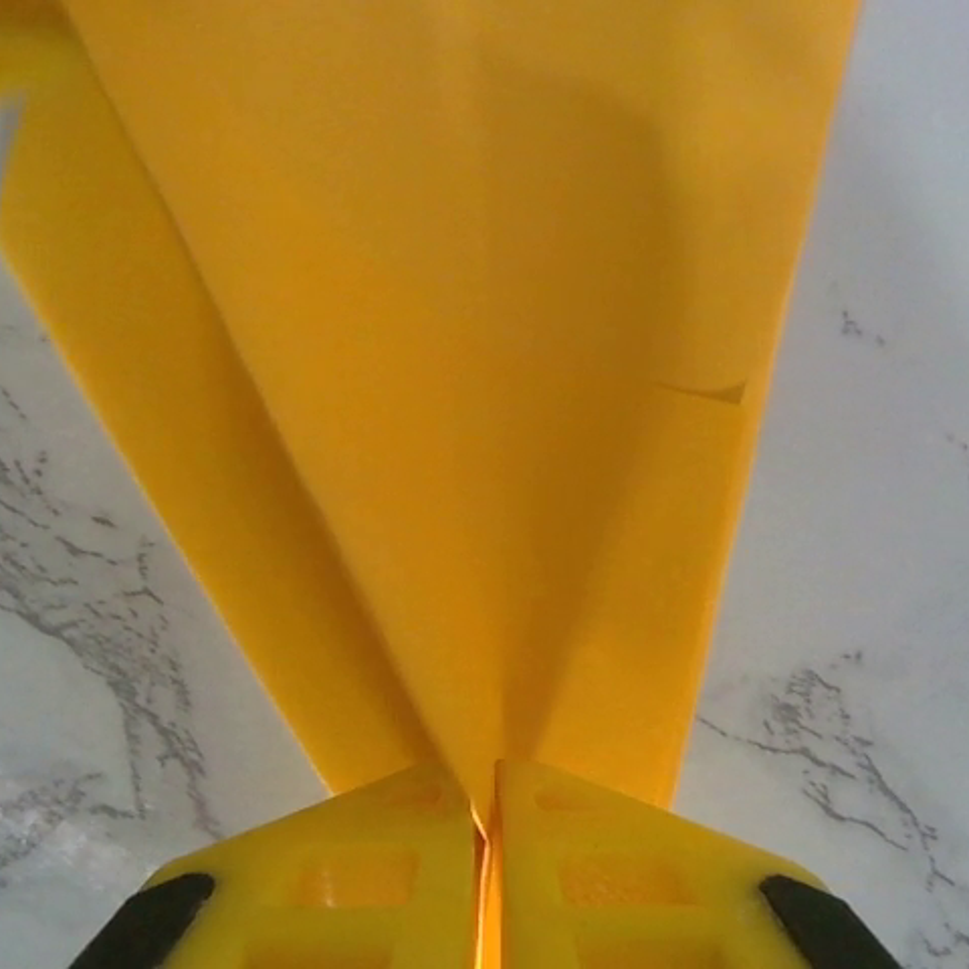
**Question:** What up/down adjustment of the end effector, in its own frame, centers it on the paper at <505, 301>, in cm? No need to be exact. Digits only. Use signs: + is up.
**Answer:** 5

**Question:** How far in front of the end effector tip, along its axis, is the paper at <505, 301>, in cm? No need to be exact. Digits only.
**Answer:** 3

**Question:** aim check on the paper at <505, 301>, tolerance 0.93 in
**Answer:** Nope.

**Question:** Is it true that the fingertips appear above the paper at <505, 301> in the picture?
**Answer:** Nope.

